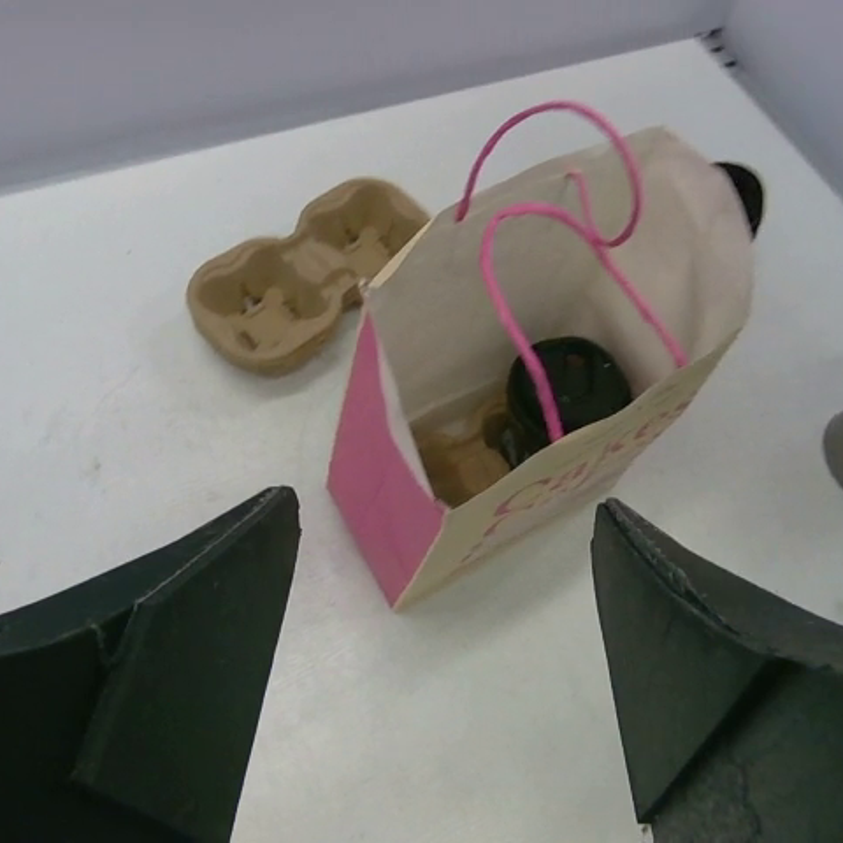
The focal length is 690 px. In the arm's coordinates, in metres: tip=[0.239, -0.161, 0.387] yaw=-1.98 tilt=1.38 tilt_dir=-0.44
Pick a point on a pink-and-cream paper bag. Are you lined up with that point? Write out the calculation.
Pink-and-cream paper bag: pixel (657, 290)
Spot straight below the gripper: (369, 706)
Gap right in the picture ≈ 0.150 m
Gap up in the picture ≈ 0.224 m
Picture right, in the arm's axes = (cos(yaw), sin(yaw)) = (cos(-1.98), sin(-1.98)) = (-0.398, -0.917)
Picture up, in the arm's axes = (-sin(yaw), cos(yaw)) = (0.917, -0.398)
Move = gap right * picture right + gap up * picture up = 0.150 * (-0.398, -0.917) + 0.224 * (0.917, -0.398) = (0.146, -0.227) m
Target = tip + move = (0.239, -0.161) + (0.146, -0.227) = (0.385, -0.388) m
Distance to move = sqrt(0.146^2 + (-0.227)^2) = 0.270 m
Lined up (within 0.02 m)? 0.270 >= 0.02, so no
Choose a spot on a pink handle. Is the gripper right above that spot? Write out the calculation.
Pink handle: pixel (529, 209)
Spot straight below the gripper: (369, 706)
Gap right in the picture ≈ 0.052 m
Gap up in the picture ≈ 0.209 m
Picture right, in the arm's axes = (cos(yaw), sin(yaw)) = (cos(-1.98), sin(-1.98)) = (-0.398, -0.917)
Picture up, in the arm's axes = (-sin(yaw), cos(yaw)) = (0.917, -0.398)
Move = gap right * picture right + gap up * picture up = 0.052 * (-0.398, -0.917) + 0.209 * (0.917, -0.398) = (0.171, -0.131) m
Target = tip + move = (0.239, -0.161) + (0.171, -0.131) = (0.410, -0.292) m
Distance to move = sqrt(0.171^2 + (-0.131)^2) = 0.215 m
Lined up (within 0.02 m)? 0.215 >= 0.02, so no
